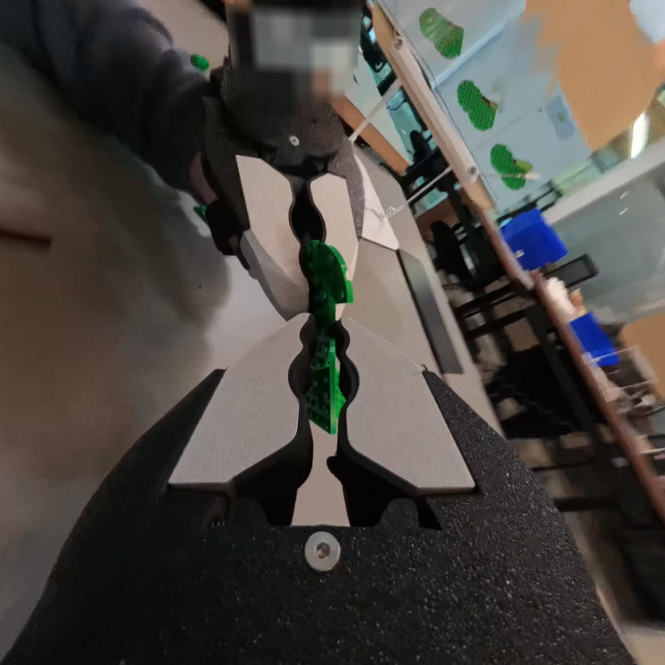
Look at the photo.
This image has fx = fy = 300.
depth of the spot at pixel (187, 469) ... 6.4 cm
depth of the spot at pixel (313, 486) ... 22.7 cm
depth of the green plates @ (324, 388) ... 14.6 cm
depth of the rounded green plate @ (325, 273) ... 14.5 cm
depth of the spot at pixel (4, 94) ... 18.8 cm
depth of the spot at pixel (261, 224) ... 14.8 cm
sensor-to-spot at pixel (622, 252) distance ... 302.9 cm
